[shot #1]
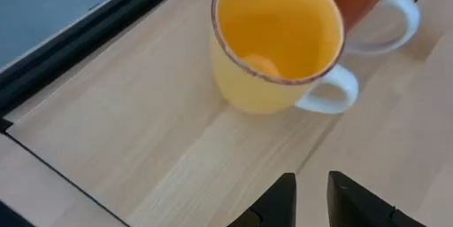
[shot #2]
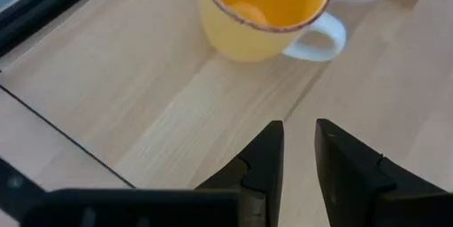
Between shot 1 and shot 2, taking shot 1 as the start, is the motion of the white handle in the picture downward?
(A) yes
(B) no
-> B
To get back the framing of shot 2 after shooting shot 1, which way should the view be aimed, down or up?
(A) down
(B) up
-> A
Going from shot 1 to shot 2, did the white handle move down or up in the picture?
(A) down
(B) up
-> B
